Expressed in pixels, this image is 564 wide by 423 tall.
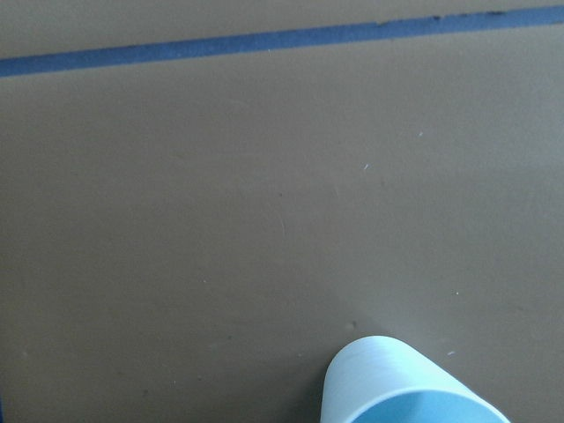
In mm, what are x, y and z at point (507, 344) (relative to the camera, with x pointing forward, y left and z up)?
(229, -126, -73)

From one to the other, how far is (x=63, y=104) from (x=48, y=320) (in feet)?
0.398

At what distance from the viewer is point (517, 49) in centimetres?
22.3

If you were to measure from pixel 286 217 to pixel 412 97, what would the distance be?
3.75 inches

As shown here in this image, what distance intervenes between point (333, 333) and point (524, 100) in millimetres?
166

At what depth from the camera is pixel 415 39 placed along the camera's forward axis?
0.733 feet

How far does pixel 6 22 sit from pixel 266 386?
24.9 centimetres

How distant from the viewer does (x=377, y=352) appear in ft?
0.683

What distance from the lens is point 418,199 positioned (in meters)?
0.226

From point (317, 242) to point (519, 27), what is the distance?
0.161 metres

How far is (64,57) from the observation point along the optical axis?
225 mm

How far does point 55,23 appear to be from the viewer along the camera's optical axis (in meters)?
0.225

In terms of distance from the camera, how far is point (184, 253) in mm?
229

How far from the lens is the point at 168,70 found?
0.739ft

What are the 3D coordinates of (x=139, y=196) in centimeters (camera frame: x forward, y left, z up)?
(22.8, 7.9, 1.0)

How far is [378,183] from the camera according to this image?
8.91 inches

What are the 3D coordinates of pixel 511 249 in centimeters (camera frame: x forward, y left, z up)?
(22.7, -12.7, -2.0)

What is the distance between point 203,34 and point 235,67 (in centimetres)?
2.5
